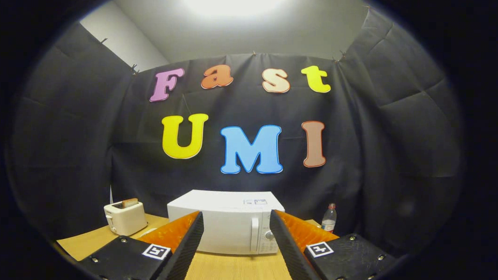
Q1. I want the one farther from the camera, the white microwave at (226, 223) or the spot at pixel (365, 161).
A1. the spot at pixel (365, 161)

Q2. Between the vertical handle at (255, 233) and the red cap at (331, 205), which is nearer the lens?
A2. the vertical handle

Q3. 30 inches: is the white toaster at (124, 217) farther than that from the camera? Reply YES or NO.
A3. NO

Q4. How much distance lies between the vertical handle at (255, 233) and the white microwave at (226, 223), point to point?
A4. about 4.0 inches

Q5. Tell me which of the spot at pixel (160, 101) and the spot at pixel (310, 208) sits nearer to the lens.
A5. the spot at pixel (310, 208)

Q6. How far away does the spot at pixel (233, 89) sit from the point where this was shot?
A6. about 36.9 inches

